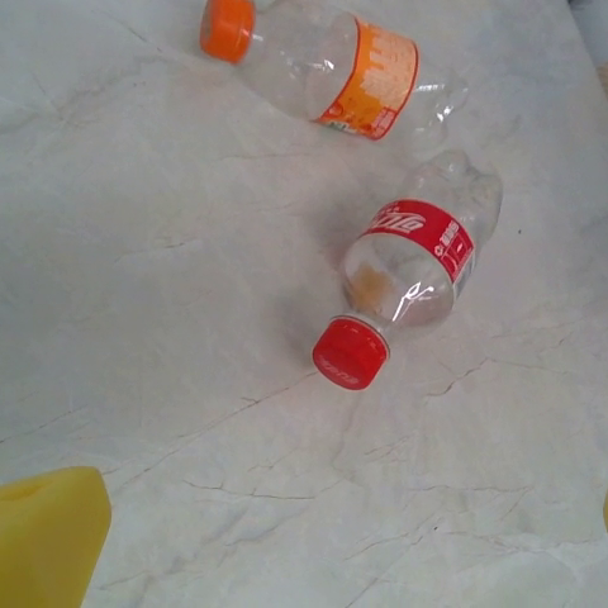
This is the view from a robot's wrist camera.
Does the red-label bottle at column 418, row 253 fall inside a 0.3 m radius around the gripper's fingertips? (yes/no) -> Yes
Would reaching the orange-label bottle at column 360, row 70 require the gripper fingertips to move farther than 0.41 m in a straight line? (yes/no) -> No
